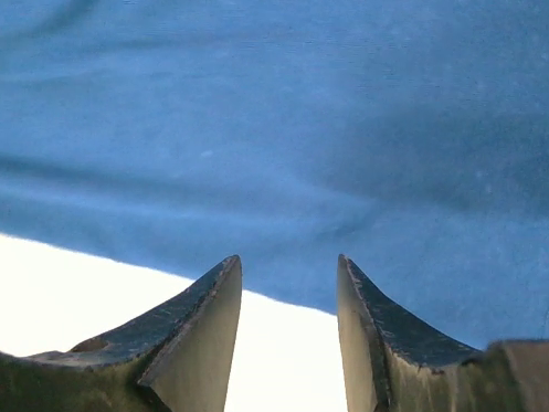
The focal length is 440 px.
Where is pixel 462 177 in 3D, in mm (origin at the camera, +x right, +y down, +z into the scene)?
(75, -11, 168)

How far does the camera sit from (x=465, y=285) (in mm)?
190

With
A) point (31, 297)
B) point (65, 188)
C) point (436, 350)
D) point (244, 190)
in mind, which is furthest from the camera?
point (31, 297)

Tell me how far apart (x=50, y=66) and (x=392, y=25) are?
0.141 m

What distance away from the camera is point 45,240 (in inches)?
9.46

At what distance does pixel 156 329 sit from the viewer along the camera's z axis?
0.284 ft

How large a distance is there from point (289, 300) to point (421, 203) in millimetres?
84

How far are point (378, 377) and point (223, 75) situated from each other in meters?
0.137

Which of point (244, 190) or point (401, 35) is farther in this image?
point (244, 190)

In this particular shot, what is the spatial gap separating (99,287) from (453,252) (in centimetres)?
18.9

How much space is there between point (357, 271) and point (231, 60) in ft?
0.313

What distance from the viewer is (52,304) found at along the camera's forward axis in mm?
265

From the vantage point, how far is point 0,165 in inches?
8.73

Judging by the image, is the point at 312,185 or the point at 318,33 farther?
the point at 312,185

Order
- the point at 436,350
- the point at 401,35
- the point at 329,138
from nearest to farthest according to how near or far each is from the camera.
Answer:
the point at 436,350, the point at 401,35, the point at 329,138

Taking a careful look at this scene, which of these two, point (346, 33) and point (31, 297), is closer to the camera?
point (346, 33)

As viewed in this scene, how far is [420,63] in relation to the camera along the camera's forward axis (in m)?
0.153

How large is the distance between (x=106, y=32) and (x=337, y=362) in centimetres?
19.3

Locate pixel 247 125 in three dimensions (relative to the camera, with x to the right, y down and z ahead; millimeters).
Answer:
(-11, -33, 180)

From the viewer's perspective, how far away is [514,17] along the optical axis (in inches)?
5.45

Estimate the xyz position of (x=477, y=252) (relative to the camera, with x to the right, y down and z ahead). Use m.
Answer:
(0.088, 0.020, 0.181)

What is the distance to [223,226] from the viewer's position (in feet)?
0.681

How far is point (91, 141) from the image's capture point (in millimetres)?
203
